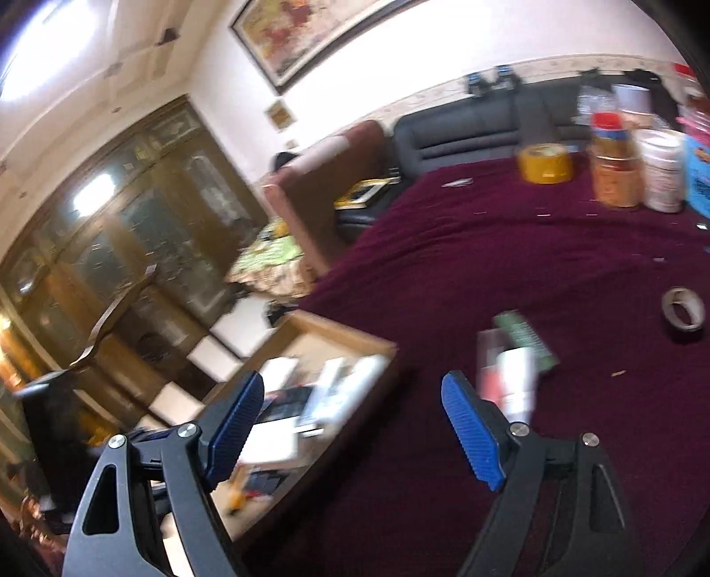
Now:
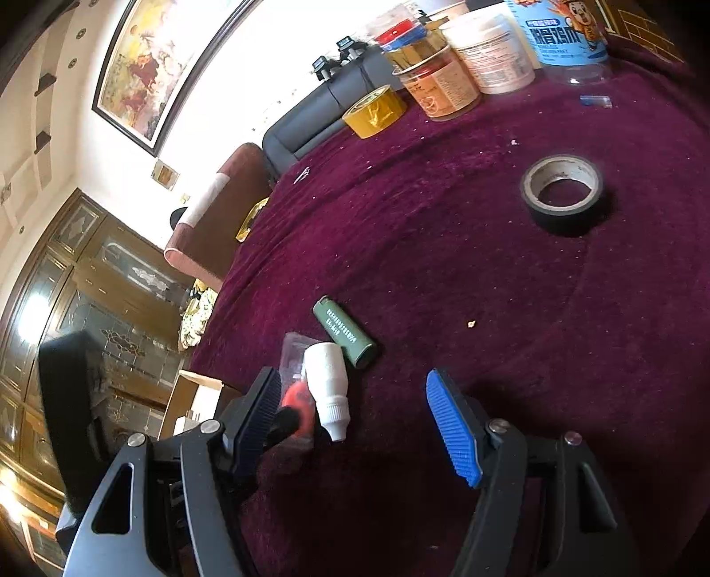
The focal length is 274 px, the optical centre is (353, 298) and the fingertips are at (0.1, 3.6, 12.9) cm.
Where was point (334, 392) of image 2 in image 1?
[529, 390]
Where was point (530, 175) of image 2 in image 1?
[669, 293]
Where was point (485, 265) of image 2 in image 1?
[631, 339]
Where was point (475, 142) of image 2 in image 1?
[635, 242]
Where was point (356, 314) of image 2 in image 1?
[541, 334]
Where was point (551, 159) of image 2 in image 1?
[684, 289]
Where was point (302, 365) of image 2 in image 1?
[501, 359]
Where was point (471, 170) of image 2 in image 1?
[631, 265]
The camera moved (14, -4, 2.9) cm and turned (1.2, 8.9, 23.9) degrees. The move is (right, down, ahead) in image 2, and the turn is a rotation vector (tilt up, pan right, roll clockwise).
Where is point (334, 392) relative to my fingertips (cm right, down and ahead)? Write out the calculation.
In image 1: (529, 390)
Lens distortion: too large to triangulate
Depth ~ 16.4 cm
Right of the camera ~ -1.2 cm
Down from the camera ~ 5.9 cm
From the fingertips = (right, down, depth) - fingertips = (-1.2, 5.9, 16.4) - (0.1, 3.6, 12.9) = (-1.3, 2.3, 3.5) cm
Between the fingers? no
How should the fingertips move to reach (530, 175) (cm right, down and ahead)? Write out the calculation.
In image 1: (669, 293)
Lens distortion: too large to triangulate
Depth ~ 13.7 cm
Right of the camera ~ 11.6 cm
Down from the camera ~ -8.0 cm
From the fingertips = (right, down, depth) - fingertips = (11.6, -8.0, 13.7) - (0.1, 3.6, 12.9) = (11.5, -11.6, 0.8) cm
Between the fingers? no
